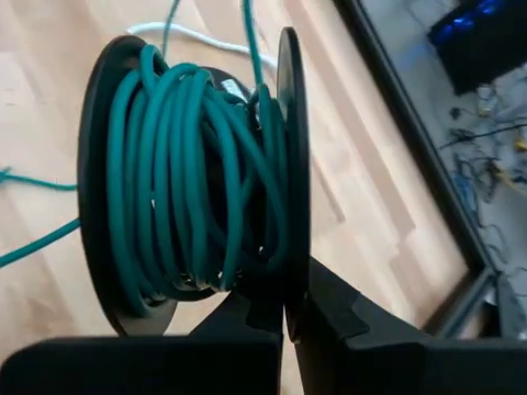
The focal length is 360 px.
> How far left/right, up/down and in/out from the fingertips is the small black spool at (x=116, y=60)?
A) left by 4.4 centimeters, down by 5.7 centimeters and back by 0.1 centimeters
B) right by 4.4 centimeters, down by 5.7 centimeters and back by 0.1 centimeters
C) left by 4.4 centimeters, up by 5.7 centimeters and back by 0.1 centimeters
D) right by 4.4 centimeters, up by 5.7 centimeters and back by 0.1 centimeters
C)
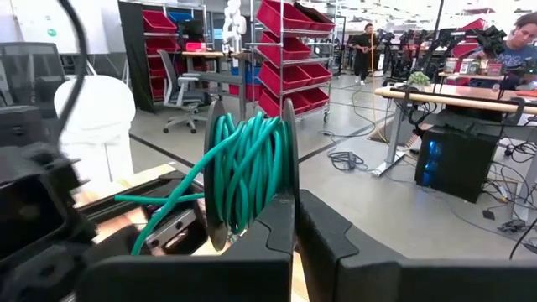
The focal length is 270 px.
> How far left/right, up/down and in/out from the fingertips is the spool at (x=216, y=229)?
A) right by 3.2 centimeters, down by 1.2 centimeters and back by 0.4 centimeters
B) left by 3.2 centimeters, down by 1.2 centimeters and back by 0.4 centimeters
B)
